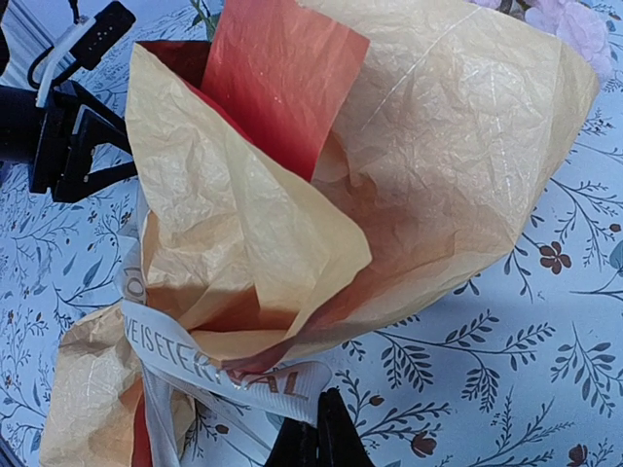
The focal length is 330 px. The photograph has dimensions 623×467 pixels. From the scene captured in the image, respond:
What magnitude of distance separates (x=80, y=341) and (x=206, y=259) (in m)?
0.092

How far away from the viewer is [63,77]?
0.181m

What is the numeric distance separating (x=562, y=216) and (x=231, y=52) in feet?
0.613

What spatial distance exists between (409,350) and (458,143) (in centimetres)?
9.8

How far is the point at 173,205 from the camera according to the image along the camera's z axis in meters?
0.134

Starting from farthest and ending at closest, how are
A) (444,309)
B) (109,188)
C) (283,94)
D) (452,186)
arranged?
(109,188), (444,309), (452,186), (283,94)

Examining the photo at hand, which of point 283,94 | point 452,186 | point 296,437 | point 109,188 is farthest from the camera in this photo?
point 109,188

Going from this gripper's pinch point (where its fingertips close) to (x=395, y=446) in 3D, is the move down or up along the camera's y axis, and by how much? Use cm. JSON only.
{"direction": "down", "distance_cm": 4.8}

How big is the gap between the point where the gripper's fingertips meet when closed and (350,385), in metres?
0.064

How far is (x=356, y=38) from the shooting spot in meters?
0.077

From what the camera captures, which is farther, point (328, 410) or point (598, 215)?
point (598, 215)

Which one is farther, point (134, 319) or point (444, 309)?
point (444, 309)

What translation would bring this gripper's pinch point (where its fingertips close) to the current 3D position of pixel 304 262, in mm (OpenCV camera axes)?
(-4, -42, 14)

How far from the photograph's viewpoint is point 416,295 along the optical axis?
12.5 centimetres

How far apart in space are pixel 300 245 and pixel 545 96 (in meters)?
0.110

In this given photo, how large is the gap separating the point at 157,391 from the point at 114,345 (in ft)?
0.102

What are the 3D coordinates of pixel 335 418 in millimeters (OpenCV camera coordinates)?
(5, 46, 73)

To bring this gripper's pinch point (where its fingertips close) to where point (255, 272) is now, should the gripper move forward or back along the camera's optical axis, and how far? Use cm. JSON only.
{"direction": "forward", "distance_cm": 2.8}

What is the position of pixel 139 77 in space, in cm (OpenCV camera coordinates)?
(-7.9, -7.0, 12.6)

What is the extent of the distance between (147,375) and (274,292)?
68mm

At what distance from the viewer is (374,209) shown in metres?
0.142

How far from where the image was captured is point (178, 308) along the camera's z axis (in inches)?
5.63

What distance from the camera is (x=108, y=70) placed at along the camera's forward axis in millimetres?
461

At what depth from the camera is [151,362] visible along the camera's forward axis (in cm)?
10.9

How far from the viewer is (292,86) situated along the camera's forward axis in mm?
97

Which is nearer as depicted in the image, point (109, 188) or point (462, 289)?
point (462, 289)

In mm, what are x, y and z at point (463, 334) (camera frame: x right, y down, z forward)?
(73, 50, 145)
